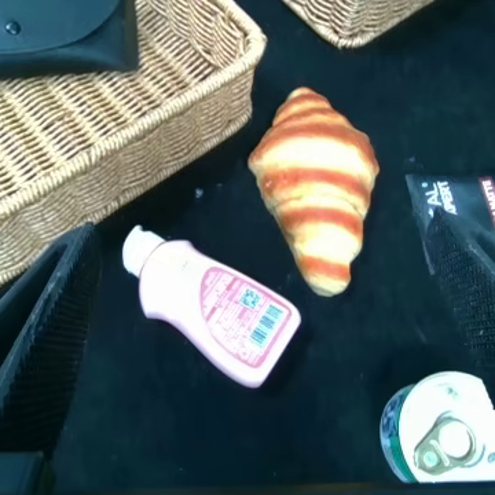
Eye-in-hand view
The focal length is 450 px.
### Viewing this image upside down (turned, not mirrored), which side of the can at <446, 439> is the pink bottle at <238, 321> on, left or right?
right

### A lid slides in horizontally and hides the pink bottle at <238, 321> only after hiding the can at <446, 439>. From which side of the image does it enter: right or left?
right

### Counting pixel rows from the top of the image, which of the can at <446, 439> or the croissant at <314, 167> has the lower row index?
the croissant

